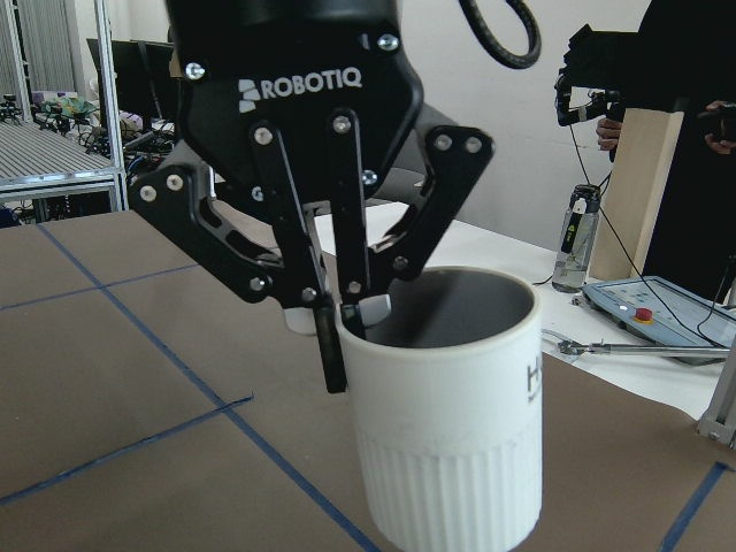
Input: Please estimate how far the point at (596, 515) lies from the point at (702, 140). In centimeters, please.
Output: 121.4 centimeters
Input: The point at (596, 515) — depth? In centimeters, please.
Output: 47.5 centimeters
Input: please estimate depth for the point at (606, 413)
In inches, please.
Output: 24.3 inches
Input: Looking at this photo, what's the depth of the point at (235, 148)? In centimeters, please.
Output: 20.4 centimeters
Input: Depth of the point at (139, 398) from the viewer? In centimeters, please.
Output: 59.5 centimeters
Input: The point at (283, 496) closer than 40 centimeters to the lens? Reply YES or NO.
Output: NO
